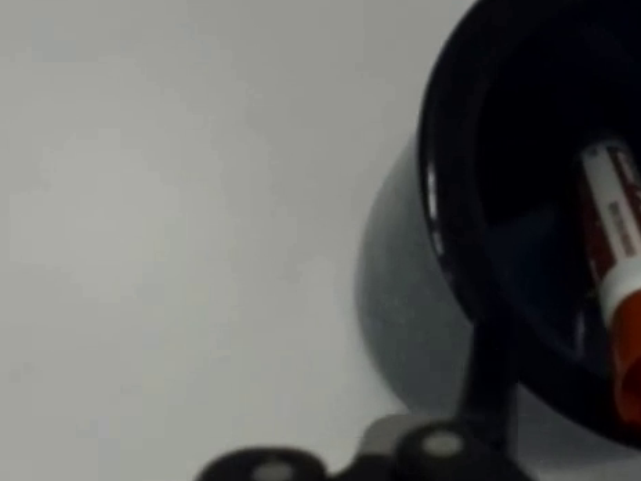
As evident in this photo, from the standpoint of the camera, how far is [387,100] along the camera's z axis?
279mm

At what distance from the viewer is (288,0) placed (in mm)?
283

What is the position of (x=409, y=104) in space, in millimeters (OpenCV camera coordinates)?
(25, -37, 280)

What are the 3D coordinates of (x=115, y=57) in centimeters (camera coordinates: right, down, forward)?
(-4.9, -4.6, 27.1)

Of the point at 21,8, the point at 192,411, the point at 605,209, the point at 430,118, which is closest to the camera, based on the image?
the point at 430,118

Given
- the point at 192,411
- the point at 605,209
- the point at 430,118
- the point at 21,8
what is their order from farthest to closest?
the point at 21,8
the point at 192,411
the point at 605,209
the point at 430,118

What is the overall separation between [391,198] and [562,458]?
0.270 feet

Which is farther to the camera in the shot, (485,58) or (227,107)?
(227,107)

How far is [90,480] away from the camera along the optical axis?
0.244 meters

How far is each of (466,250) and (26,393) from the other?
120 mm

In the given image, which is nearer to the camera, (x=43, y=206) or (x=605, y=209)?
(x=605, y=209)

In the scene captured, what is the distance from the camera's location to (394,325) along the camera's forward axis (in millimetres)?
263

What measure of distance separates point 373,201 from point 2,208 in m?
0.087

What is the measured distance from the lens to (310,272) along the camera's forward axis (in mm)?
264

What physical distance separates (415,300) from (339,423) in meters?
0.037

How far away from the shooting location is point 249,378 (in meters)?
0.254

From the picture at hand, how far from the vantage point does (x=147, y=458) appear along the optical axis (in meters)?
0.246

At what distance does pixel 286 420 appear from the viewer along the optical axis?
25.3cm

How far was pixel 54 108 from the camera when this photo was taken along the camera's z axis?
26.5 cm

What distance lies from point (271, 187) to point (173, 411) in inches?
2.38

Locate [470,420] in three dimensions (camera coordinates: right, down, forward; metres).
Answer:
(0.019, 0.023, 0.126)

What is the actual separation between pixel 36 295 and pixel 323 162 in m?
0.075

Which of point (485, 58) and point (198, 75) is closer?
point (485, 58)
